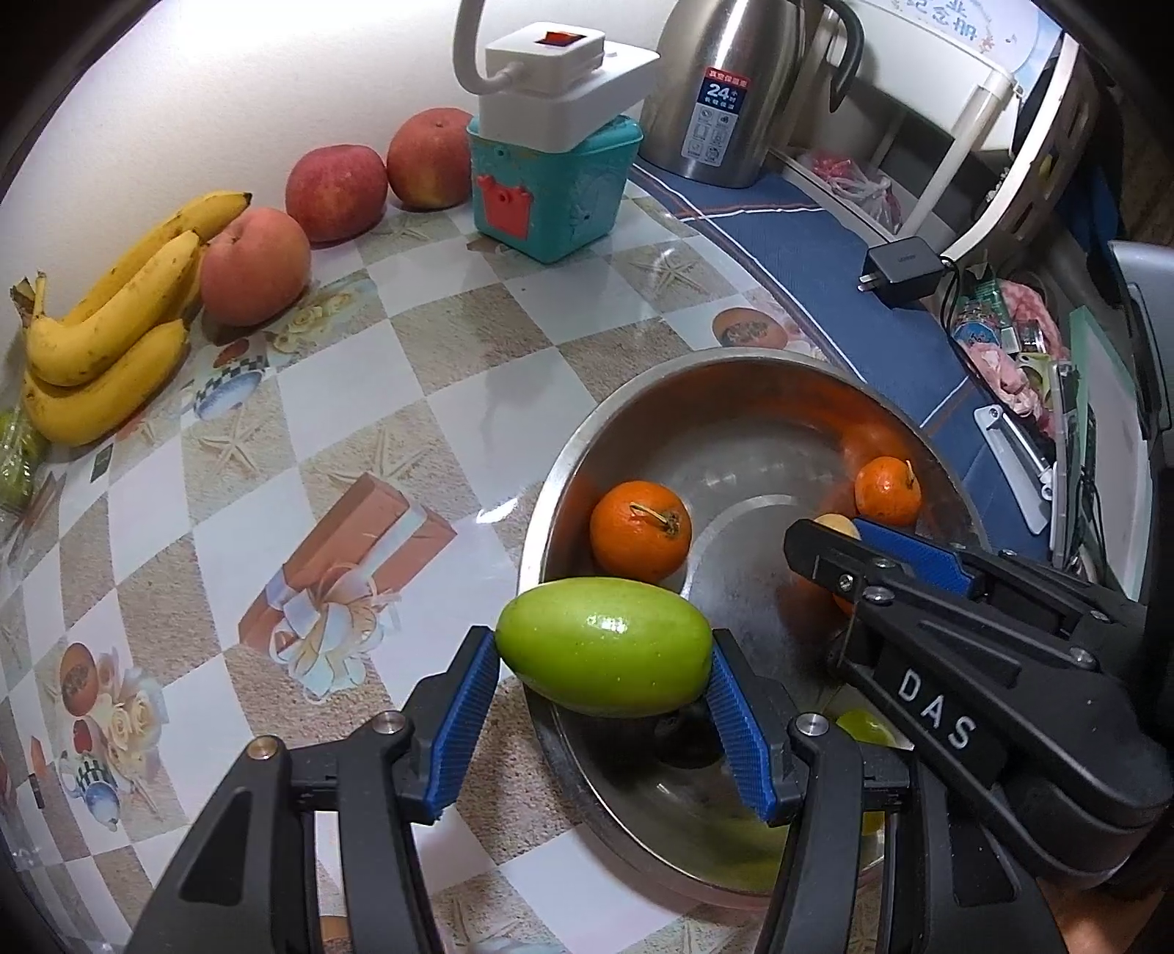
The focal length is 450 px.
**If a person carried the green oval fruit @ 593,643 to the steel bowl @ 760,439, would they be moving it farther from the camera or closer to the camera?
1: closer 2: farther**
2

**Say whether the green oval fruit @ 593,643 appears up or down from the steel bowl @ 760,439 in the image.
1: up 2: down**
2

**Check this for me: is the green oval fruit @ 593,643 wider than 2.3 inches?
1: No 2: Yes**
1

